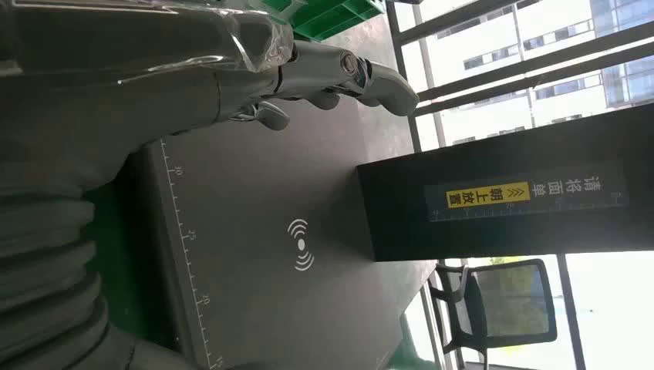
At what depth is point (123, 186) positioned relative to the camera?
0.22m
